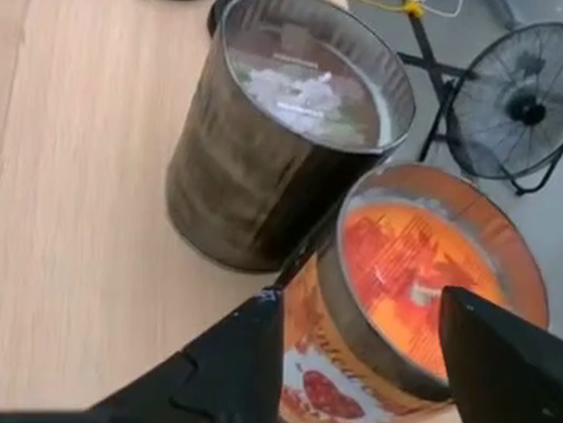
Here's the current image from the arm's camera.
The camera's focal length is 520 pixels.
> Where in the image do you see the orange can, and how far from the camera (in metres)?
(411, 303), 0.155 metres
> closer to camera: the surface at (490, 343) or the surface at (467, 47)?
The surface at (490, 343)
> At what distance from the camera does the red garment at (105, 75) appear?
Not in the image
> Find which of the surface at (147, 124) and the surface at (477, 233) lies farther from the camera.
The surface at (147, 124)
